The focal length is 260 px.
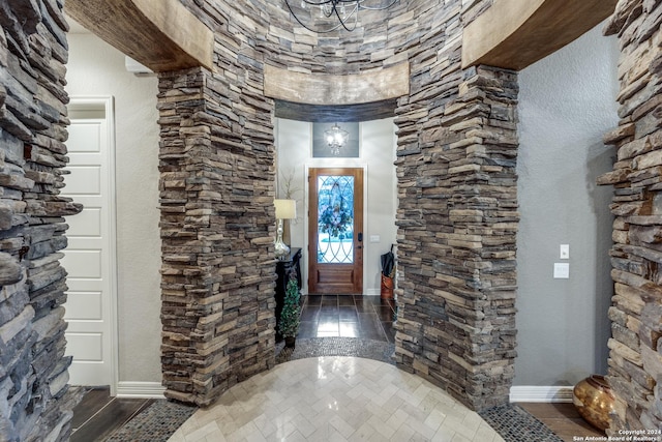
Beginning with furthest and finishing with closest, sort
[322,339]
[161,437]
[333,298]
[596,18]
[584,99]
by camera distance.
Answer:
[333,298] > [322,339] > [584,99] > [161,437] > [596,18]

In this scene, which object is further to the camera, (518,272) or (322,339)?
(322,339)

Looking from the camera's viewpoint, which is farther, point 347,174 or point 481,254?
point 347,174

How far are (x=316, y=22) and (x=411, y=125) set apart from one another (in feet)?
4.17

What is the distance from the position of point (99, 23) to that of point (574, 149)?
3.15 m

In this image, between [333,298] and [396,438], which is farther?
[333,298]

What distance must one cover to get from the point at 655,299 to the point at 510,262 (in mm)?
1059

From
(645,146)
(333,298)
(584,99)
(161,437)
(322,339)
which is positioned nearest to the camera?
(645,146)

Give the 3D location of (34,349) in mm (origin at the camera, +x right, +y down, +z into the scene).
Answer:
(-908, 393, 783)

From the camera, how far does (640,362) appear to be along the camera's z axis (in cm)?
84

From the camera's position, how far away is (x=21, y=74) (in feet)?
2.44

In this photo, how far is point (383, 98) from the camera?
220cm

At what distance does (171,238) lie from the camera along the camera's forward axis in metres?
1.86

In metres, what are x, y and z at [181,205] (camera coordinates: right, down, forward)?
(-1.07, -0.11, 1.83)

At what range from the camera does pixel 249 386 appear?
2023mm

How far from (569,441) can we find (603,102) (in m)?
2.33

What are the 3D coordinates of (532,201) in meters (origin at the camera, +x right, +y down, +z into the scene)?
(1.50, -0.15, 1.90)

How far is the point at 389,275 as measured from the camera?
14.0ft

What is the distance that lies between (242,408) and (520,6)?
3.01m

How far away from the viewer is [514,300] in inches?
72.5

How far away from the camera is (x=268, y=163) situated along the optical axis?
2.20 m

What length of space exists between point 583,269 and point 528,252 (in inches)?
17.6

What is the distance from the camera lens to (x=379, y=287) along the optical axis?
4527mm
